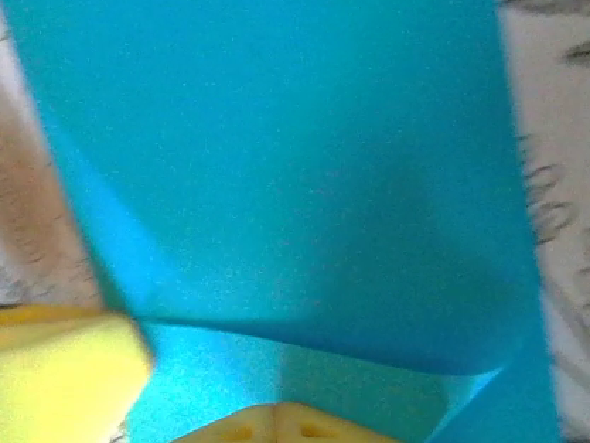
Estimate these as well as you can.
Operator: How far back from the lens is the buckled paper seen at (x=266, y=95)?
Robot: 77 mm
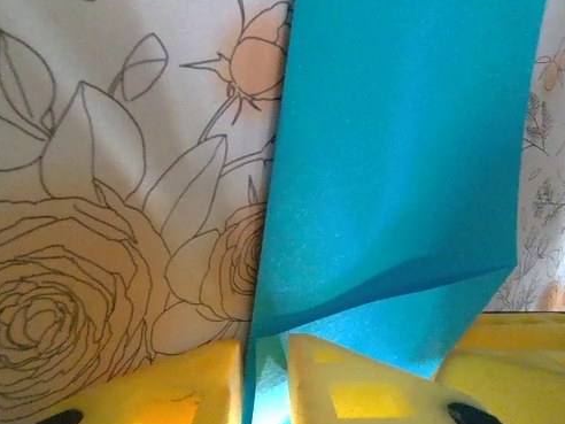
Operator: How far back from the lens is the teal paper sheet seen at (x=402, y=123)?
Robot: 106 mm
